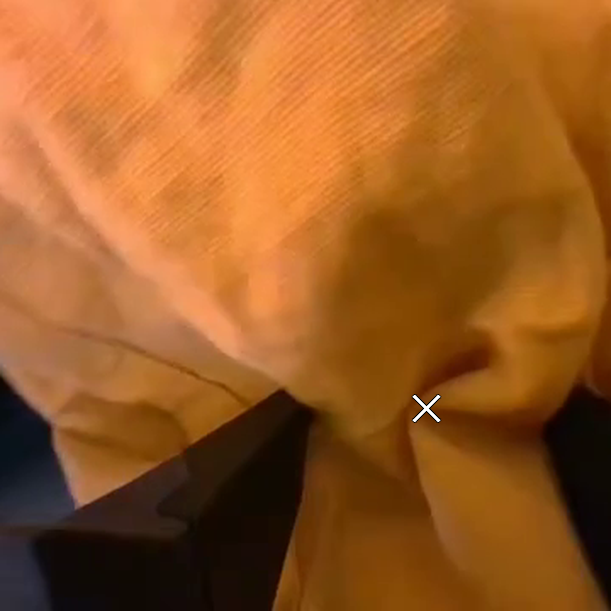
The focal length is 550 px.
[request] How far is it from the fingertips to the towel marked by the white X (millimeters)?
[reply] 19 mm.
